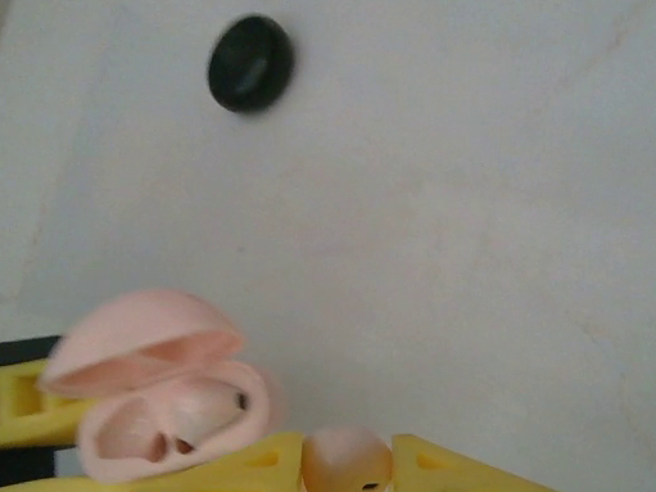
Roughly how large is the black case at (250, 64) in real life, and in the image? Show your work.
True size ~ 4.7 cm
Edges: (239, 112), (263, 16)
Apparent size = sqrt((263 - 239)**2 + (112 - 16)**2) = 99 px
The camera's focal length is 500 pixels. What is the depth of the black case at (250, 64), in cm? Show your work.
Distance = focal length * true size / apparent size = 500 * 4.7 / 99 = 23.7 cm
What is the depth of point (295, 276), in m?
0.23
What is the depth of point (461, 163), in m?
0.19
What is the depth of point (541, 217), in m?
0.17
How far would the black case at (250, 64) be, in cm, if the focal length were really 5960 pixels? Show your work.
Distance = focal length * true size / apparent size = 5960 * 4.7 / 99 = 282.9 cm
